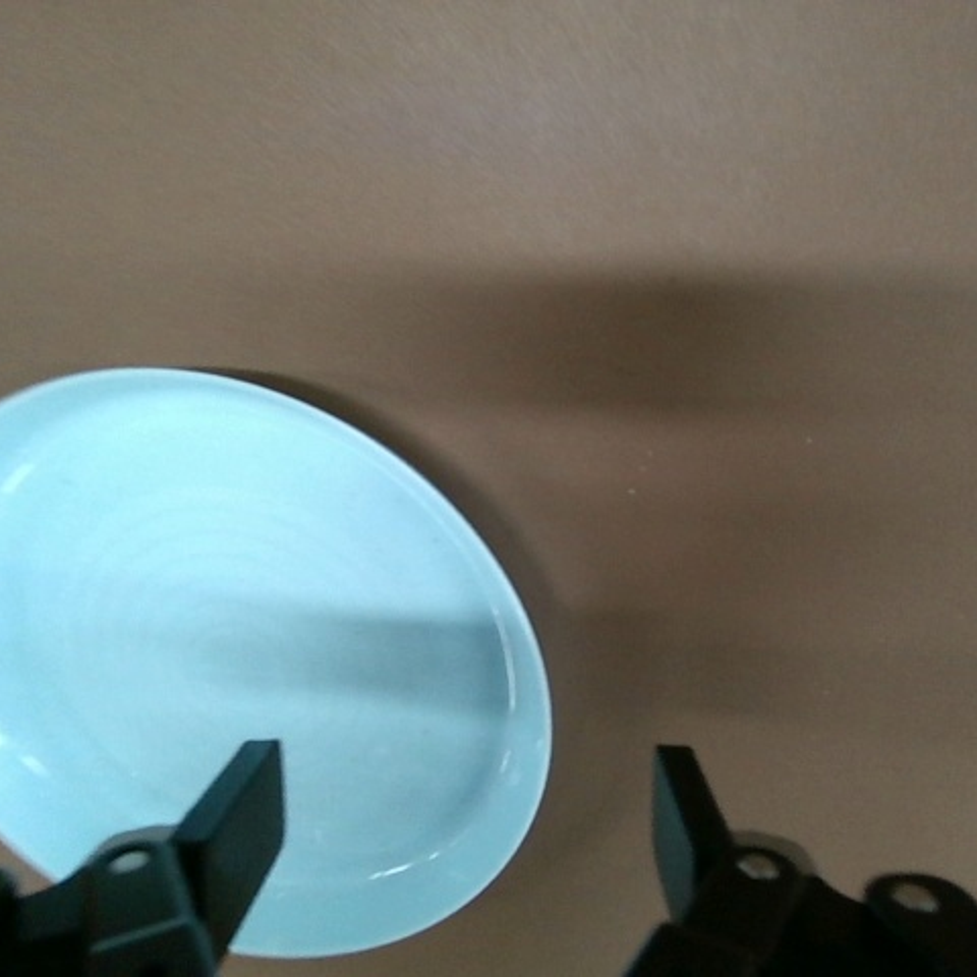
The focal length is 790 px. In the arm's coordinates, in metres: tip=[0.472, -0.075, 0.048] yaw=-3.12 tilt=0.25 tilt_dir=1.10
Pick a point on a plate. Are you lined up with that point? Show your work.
Plate: pixel (176, 629)
Going straight down, the gripper lands at: (505, 653)
Offset right in the image ≈ -0.096 m
Offset up in the image ≈ -0.001 m
Image right, in the arm's axes = (cos(yaw), sin(yaw)) = (cos(-3.12), sin(-3.12)) = (-1.000, -0.022)
Image up, in the arm's axes = (-sin(yaw), cos(yaw)) = (0.022, -1.000)
Move = offset right * image right + offset up * image up = -0.096 * (-1.000, -0.022) + (-0.001) * (0.022, -1.000) = (0.096, 0.003) m
Goal = tip + move = (0.472, -0.075) + (0.096, 0.003) = (0.568, -0.072) m
Length of the move = sqrt(0.096^2 + 0.003^2) = 0.096 m
Lined up (within 0.02 m)? 0.096 >= 0.02, so no
